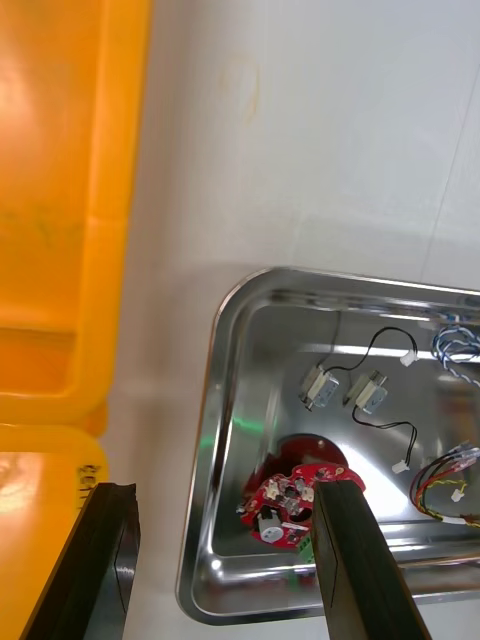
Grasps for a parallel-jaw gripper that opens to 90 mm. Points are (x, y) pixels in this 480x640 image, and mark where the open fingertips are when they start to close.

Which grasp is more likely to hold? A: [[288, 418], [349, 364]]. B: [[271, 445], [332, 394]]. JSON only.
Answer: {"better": "A", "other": "slips"}

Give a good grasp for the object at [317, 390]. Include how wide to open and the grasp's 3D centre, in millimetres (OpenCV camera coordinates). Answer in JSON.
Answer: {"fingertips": [[297, 381], [334, 399]], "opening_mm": 33, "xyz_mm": [60, 56, 272]}

